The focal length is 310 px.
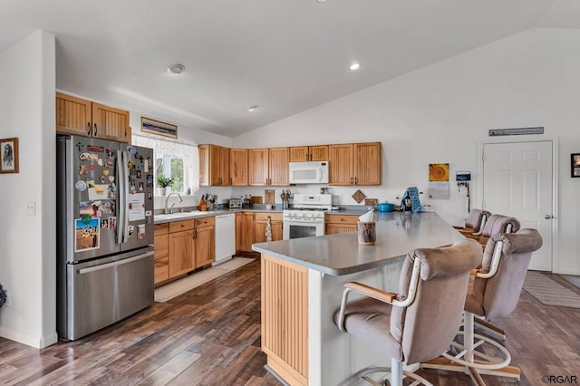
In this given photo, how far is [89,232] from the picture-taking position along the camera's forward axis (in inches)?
105

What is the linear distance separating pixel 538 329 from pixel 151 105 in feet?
16.4

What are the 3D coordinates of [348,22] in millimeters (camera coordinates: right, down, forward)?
(612, -1788, 3229)

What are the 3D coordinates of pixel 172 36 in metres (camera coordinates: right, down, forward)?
(-1.06, -1.41, 2.78)

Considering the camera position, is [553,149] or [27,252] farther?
[553,149]

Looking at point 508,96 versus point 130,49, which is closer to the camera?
point 130,49

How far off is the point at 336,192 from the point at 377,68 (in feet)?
7.21

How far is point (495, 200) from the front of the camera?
488 cm

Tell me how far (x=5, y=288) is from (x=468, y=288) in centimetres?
370

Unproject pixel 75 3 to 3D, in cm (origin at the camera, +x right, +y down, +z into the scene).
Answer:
(-152, -135, 219)

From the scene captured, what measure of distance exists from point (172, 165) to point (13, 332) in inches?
117

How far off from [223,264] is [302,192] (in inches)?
77.8

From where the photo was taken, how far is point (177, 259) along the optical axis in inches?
164

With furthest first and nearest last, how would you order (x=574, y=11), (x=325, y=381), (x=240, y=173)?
(x=240, y=173) > (x=574, y=11) > (x=325, y=381)

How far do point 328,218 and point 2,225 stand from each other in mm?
4052

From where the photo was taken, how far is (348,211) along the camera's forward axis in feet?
17.6

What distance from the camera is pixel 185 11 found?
2500 mm

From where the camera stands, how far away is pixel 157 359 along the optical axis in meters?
2.29

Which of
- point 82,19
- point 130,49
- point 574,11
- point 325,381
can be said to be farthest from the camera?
point 574,11

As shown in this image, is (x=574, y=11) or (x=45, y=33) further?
(x=574, y=11)

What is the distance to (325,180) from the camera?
5492mm

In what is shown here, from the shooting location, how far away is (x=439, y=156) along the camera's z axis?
509cm

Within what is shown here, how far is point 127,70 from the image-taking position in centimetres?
322
